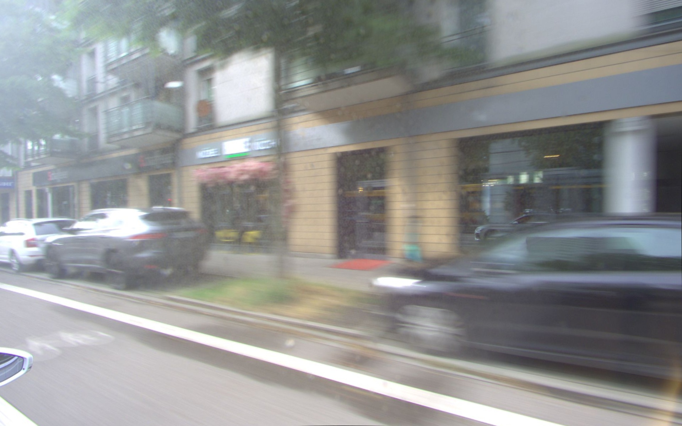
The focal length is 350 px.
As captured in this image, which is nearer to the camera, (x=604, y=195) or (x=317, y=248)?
(x=604, y=195)

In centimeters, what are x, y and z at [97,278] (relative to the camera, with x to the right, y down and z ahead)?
(-598, 139, 854)

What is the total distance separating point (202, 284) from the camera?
7.42 metres

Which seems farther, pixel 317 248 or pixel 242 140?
pixel 242 140

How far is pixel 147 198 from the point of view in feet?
49.7

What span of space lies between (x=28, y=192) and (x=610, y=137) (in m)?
30.1

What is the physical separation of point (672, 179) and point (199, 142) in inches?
608

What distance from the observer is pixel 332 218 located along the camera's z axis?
33.2ft

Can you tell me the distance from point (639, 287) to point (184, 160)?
14.1m

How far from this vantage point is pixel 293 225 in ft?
35.5

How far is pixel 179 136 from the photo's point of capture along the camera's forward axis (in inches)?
532

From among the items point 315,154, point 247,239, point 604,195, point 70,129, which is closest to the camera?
point 604,195

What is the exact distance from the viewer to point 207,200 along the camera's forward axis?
44.6 ft

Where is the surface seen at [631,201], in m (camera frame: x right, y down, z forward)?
(5.51, -0.33, 6.62)

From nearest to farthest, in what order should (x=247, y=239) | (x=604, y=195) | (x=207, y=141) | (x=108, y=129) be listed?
(x=604, y=195) < (x=247, y=239) < (x=207, y=141) < (x=108, y=129)

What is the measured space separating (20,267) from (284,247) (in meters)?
8.93

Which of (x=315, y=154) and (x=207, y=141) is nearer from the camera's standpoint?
(x=315, y=154)

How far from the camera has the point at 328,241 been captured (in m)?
10.2

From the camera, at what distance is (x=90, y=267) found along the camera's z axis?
7.85 metres

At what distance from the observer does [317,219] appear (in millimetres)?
10389

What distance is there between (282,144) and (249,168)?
6.09m

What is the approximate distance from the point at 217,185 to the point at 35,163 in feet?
54.6

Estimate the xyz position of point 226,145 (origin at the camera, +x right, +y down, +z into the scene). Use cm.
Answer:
(-406, -253, 1229)
